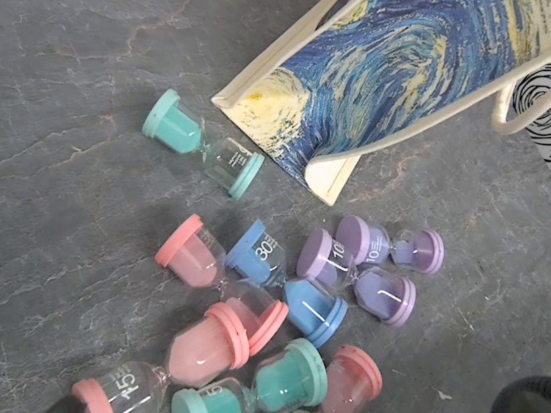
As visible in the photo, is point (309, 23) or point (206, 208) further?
point (206, 208)

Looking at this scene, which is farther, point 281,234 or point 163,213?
point 281,234

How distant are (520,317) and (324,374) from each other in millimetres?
307

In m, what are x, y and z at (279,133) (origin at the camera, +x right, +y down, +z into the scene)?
(0.005, -0.069, 0.446)

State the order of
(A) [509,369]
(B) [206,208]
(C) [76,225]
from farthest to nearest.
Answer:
(A) [509,369] > (B) [206,208] > (C) [76,225]

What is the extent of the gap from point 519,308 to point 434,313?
0.137 metres

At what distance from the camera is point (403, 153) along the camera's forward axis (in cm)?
55.4

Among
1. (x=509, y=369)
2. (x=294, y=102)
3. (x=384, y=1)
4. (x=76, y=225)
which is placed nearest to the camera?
(x=384, y=1)

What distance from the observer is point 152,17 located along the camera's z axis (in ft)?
1.510

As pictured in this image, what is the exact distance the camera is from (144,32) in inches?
17.67

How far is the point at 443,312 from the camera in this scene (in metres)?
0.468

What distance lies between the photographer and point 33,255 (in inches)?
12.60

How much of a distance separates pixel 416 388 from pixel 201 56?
1.205 ft

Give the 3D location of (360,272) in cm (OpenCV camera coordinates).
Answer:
(8.0, 5.6, 42.6)

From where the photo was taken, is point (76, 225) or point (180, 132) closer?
point (76, 225)

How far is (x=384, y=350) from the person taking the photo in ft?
1.372

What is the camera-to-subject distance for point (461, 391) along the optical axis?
0.435 meters

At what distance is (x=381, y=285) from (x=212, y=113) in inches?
8.68

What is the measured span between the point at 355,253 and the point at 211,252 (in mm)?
138

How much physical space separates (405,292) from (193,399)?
0.662ft

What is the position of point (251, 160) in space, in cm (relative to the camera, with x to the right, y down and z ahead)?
(-1.9, -3.8, 38.6)

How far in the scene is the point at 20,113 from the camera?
1.169 feet

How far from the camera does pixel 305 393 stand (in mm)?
338
